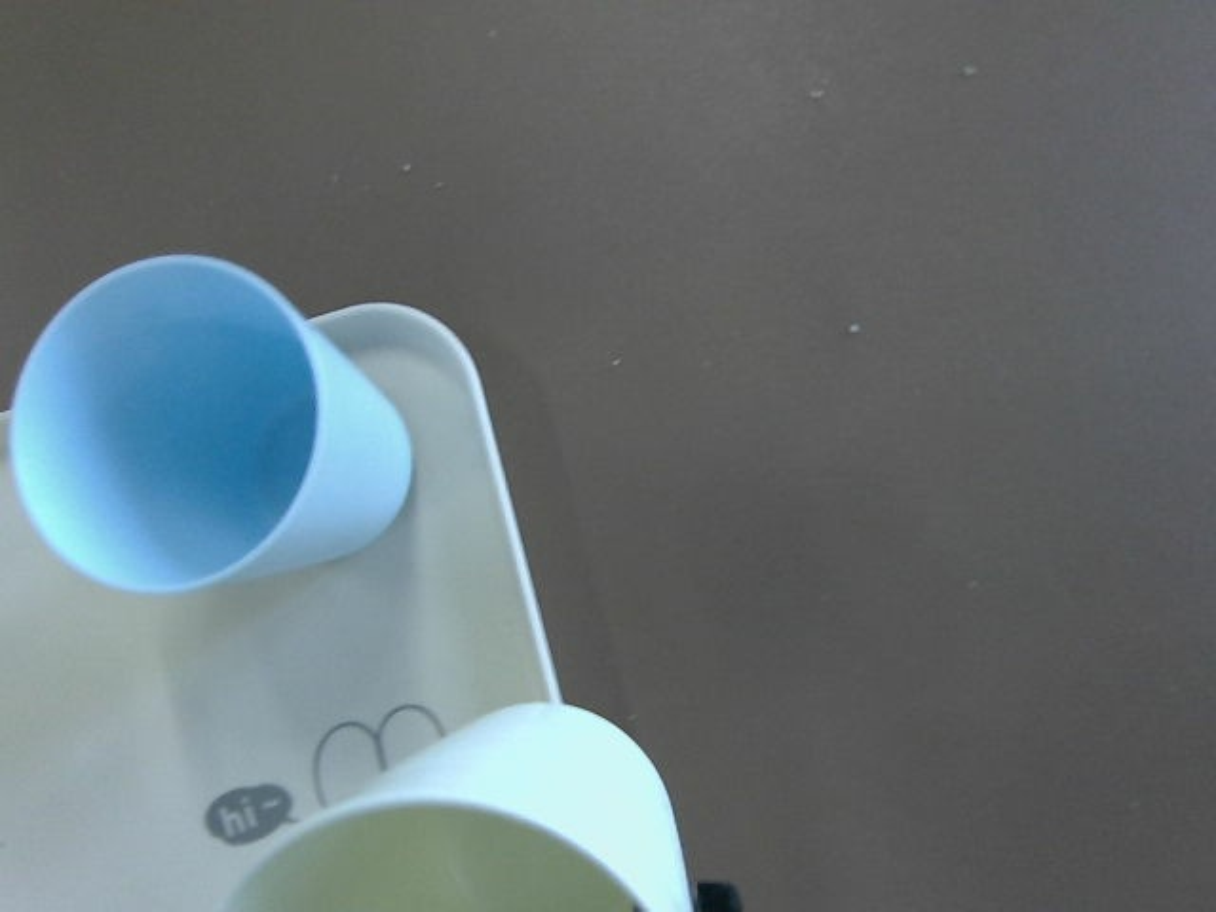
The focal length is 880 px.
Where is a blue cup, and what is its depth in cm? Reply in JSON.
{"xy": [200, 445], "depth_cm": 25.6}
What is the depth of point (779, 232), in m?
0.270
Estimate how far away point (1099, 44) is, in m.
0.265
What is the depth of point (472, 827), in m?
0.205
